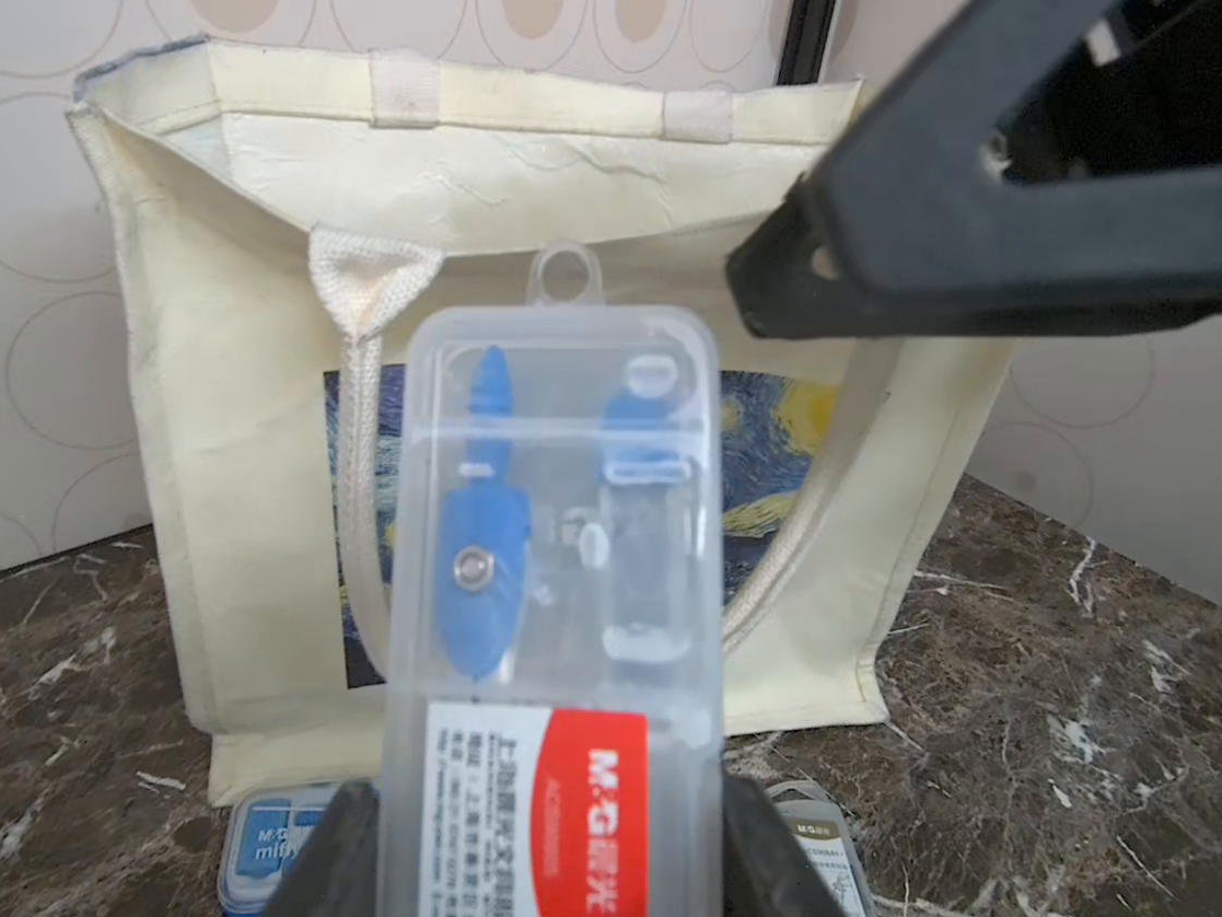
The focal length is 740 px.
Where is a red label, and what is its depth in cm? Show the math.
Location: (590, 858)
Edges: (531, 831), (647, 831)
Size in the image = 647 − 531 = 116 px
Real size ≈ 1.3 cm
Depth = focal length × real size / size in the image = 740 × 1.3 / 116 = 8.3 cm
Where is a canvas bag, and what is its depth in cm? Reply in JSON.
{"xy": [386, 178], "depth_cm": 38.4}
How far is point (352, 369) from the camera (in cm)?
20.6
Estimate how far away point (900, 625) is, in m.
0.476
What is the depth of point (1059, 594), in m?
0.512
